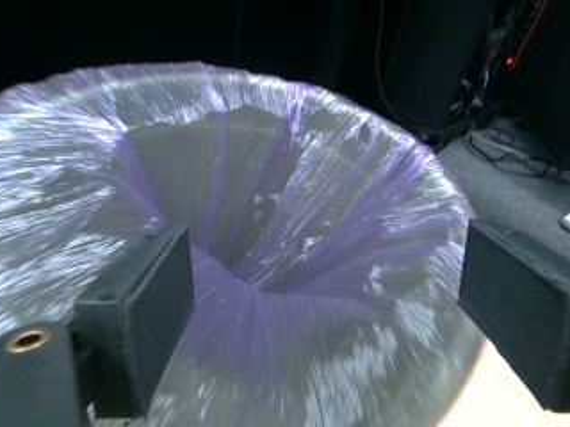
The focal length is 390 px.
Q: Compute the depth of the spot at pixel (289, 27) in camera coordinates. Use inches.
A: I'd estimate 54.2 in.
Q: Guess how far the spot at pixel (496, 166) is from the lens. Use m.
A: The depth is 1.697 m.
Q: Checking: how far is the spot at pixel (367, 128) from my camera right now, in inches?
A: Roughly 8.4 in.
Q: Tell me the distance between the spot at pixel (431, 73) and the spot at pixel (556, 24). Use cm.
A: Best guess: 57.8 cm.
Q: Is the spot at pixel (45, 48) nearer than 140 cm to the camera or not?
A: yes
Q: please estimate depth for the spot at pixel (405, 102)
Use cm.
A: 160.7 cm, roughly.
